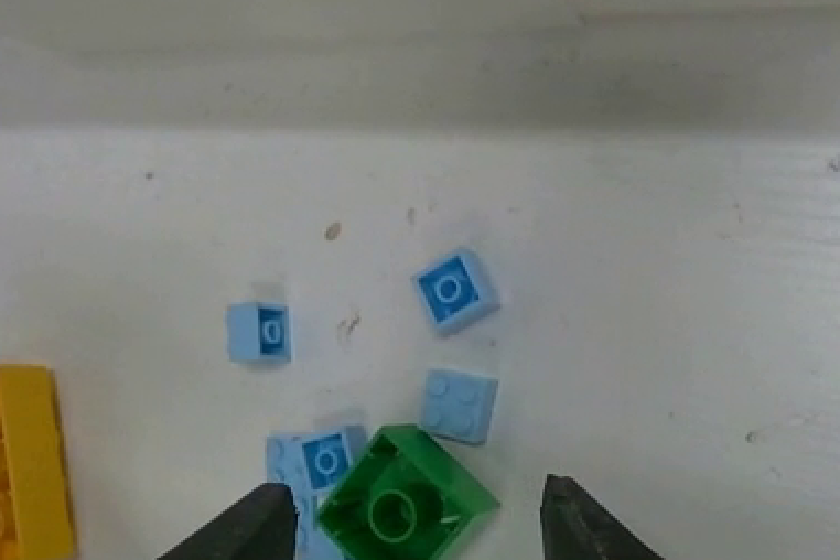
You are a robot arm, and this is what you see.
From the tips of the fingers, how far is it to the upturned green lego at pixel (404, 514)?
72 millimetres

